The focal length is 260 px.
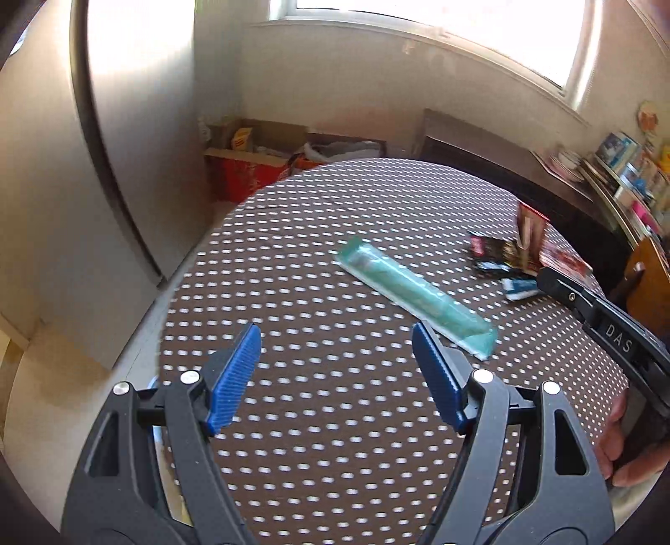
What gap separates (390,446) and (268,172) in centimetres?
117.7

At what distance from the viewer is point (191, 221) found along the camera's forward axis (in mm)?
1030

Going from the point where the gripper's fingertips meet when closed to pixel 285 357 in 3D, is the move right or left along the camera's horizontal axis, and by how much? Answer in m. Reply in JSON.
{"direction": "left", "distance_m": 0.035}

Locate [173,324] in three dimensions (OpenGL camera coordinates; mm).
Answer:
(-126, -51, -167)

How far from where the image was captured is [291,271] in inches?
8.46

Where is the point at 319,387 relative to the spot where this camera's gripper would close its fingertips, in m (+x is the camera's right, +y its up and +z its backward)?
(-0.011, -0.049, -0.025)

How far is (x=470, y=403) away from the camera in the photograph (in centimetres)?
6.3

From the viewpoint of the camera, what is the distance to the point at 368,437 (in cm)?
13.5

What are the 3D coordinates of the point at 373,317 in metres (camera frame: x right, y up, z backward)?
(0.029, -0.045, -0.195)

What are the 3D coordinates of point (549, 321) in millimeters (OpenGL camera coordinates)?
(234, -68, -206)

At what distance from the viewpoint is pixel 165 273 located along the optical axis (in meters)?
0.929

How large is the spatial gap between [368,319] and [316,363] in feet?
0.176

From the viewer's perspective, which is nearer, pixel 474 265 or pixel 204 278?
pixel 204 278

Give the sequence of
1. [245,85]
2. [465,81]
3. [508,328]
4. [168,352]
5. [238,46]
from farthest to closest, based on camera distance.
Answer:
[245,85], [238,46], [465,81], [508,328], [168,352]

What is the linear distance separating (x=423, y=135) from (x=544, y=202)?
0.464m

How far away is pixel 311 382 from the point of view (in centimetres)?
15.7

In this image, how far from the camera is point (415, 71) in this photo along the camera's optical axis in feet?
2.710

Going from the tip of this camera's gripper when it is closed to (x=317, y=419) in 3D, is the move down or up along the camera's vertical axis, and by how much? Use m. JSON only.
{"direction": "down", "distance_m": 0.066}

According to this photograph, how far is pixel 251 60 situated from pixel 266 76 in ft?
0.408

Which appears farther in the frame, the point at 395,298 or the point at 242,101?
the point at 242,101

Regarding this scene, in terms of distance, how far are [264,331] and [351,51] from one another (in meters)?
1.141

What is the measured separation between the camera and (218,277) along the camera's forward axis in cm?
20.2

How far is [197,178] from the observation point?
981mm

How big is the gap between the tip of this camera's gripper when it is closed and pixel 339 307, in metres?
0.067

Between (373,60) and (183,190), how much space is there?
0.963m

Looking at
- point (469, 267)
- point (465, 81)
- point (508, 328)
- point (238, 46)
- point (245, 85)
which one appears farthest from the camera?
point (245, 85)

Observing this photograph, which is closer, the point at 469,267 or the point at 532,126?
the point at 469,267
